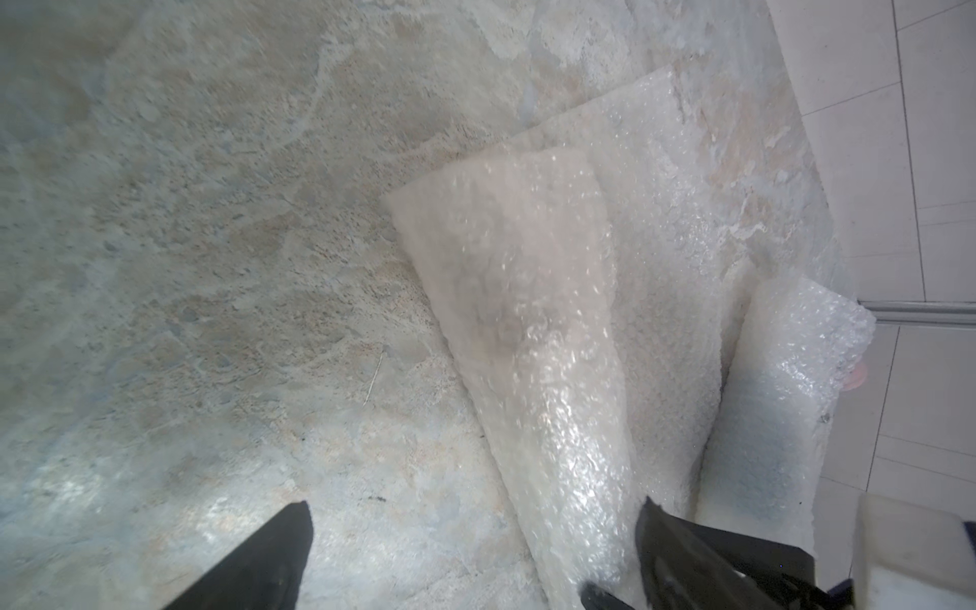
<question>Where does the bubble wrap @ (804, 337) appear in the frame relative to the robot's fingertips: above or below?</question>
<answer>above</answer>
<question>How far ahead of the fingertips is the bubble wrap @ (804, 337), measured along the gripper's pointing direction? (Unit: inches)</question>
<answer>7.9 inches</answer>
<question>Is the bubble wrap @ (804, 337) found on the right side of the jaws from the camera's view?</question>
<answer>yes</answer>
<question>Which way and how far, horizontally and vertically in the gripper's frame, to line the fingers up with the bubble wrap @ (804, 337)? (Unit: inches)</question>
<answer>11.5 inches to the right, then 2.8 inches down</answer>
